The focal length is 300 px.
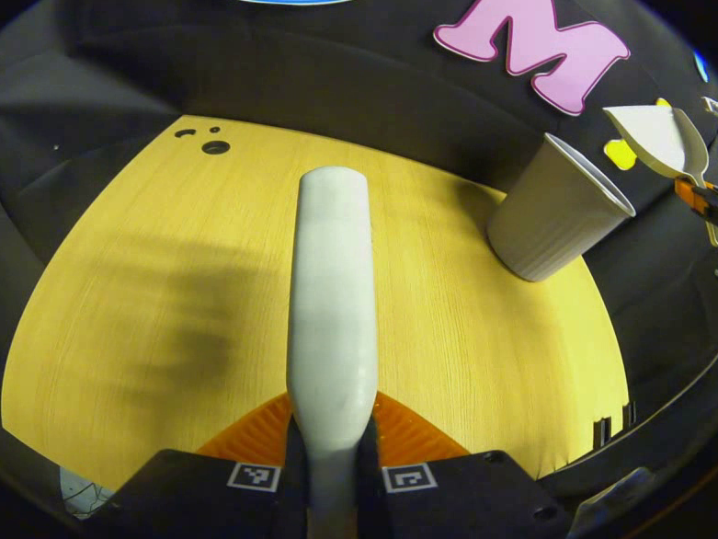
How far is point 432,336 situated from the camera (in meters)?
0.37

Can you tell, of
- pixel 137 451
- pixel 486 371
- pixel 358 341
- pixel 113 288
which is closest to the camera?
pixel 358 341

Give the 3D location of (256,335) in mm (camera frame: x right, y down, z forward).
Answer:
(-109, 82, 298)

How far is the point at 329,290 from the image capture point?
11.6cm

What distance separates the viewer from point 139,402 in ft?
0.67

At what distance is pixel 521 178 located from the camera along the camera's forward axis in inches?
18.54

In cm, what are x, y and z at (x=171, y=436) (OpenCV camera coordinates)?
(-17.4, 18.8, 19.7)

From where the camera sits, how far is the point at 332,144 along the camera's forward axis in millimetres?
590

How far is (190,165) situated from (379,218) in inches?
13.80

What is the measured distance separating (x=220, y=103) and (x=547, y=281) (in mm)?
824

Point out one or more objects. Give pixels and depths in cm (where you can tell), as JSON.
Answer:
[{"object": "yellow desktop", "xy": [145, 291], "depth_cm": 27.8}, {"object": "white ribbed garbage bin", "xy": [554, 210], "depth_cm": 39.9}, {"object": "dustpan", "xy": [655, 139]}, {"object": "pale broom handle", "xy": [332, 291], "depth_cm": 11.6}]

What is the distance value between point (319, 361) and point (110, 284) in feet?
1.06

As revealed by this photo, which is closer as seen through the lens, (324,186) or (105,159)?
(324,186)

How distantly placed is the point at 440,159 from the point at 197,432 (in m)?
0.72

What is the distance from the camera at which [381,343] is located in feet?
1.12

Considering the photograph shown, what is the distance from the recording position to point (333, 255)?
12.3 centimetres

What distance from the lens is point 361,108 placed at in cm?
51.4

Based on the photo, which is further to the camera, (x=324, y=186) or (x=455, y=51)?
(x=455, y=51)
